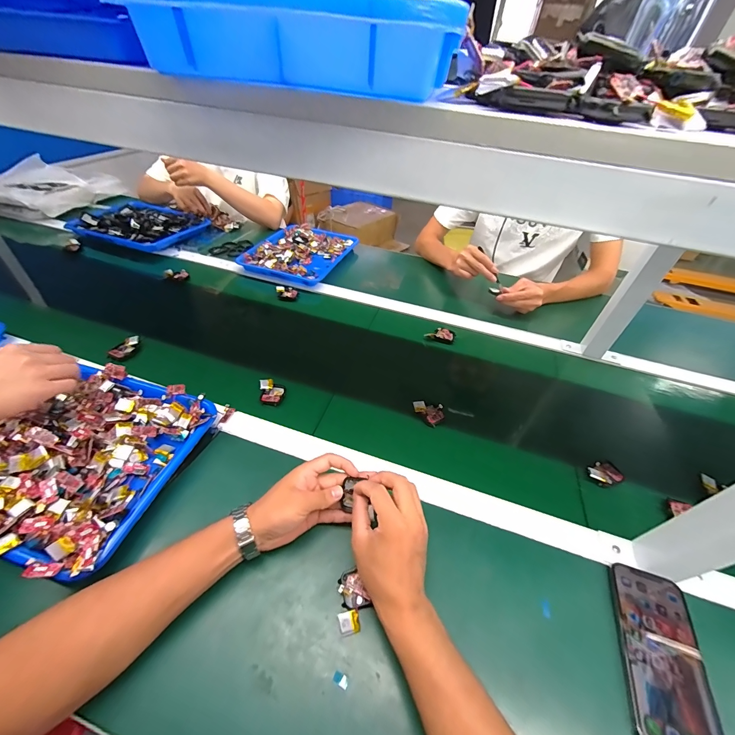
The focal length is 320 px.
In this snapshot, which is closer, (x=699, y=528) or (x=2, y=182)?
(x=699, y=528)

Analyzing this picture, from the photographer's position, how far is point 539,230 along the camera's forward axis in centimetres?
89.1

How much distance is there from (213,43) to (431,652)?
48.4 centimetres

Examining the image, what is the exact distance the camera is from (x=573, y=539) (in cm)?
41.7

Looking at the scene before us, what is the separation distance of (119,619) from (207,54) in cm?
44.6

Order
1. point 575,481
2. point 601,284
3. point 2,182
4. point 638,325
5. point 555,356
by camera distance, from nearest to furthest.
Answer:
point 575,481 → point 555,356 → point 601,284 → point 2,182 → point 638,325

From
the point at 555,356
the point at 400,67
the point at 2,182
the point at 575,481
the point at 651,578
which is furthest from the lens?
the point at 2,182

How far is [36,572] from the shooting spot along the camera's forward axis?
321mm

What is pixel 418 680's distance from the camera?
0.275 m

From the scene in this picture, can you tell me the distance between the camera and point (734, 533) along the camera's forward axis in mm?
308

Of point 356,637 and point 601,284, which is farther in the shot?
point 601,284

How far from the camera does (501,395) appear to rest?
1.076 meters

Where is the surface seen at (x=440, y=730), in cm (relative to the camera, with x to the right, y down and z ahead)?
(5.8, 28.9, 25.6)

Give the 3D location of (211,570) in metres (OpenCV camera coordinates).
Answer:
(-0.161, 0.209, 0.332)

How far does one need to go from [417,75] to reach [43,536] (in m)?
0.546

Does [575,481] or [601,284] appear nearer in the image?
[575,481]

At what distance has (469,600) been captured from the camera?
0.374m

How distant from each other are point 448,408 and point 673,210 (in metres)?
0.982

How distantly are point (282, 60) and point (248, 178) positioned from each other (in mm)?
1001

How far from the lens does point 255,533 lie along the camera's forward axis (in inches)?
13.70

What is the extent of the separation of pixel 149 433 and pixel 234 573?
22.8cm

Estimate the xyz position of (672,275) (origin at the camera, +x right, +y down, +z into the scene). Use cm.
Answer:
(200.7, -60.3, 211.9)

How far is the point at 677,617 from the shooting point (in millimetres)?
354
